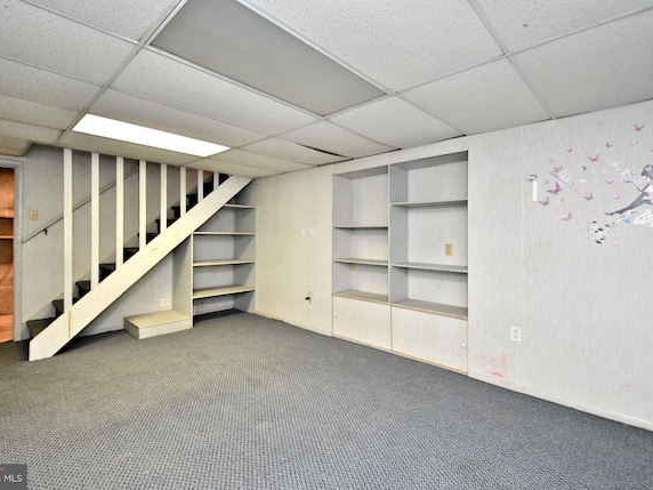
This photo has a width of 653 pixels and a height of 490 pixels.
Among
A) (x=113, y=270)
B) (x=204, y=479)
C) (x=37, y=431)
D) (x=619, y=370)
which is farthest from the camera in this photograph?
(x=113, y=270)

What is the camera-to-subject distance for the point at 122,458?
6.13 ft

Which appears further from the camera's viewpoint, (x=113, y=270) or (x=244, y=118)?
(x=113, y=270)

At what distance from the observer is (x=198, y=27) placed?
1525 millimetres

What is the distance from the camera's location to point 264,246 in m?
5.35

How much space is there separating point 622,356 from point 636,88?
1829mm

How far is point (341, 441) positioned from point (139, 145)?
133 inches

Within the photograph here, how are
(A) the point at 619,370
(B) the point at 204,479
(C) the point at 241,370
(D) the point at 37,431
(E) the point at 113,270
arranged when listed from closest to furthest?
(B) the point at 204,479
(D) the point at 37,431
(A) the point at 619,370
(C) the point at 241,370
(E) the point at 113,270

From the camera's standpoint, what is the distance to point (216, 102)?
2323mm

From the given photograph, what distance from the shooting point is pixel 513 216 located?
2939 mm

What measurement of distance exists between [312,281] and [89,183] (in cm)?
328

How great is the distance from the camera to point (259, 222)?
542 cm

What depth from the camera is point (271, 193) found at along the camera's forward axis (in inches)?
205

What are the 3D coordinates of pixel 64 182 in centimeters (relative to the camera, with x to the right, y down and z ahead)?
(-301, -72, 365)

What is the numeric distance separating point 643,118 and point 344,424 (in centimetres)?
298

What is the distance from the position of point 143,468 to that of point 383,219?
343cm

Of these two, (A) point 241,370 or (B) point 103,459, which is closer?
(B) point 103,459

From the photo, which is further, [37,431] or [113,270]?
[113,270]

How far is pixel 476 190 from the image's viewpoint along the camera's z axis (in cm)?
314

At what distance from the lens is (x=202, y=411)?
241 centimetres

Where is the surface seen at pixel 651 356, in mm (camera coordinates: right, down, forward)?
(2237, 773, 2371)

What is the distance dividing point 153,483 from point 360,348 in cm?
257

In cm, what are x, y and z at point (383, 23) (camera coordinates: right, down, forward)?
(25, -100, 150)
